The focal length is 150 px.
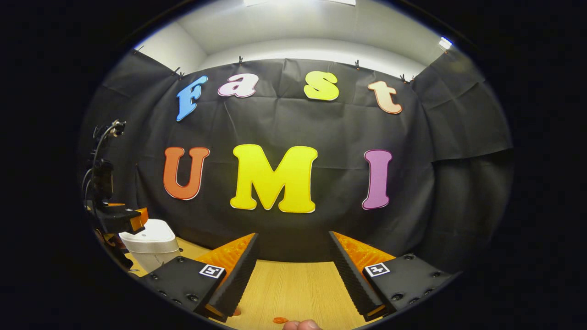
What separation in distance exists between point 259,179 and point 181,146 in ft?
1.568

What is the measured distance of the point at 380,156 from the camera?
23.66 inches

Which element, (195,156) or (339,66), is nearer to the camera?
(195,156)

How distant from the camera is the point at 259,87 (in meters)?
0.657

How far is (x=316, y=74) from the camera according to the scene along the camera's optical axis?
694 mm

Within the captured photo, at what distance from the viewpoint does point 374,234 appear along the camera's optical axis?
586 millimetres

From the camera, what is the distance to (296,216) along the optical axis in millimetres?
567

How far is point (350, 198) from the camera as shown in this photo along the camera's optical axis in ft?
1.897

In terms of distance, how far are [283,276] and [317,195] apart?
1.502ft

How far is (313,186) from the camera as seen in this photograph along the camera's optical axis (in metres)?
0.578

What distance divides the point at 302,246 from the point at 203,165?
0.619m

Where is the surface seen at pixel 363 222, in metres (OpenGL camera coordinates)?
(0.315, -0.278, -0.582)

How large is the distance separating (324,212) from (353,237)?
225mm

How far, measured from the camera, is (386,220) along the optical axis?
582 mm

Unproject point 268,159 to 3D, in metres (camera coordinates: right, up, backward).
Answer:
(-0.107, 0.047, -0.593)

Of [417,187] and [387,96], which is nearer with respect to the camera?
[417,187]
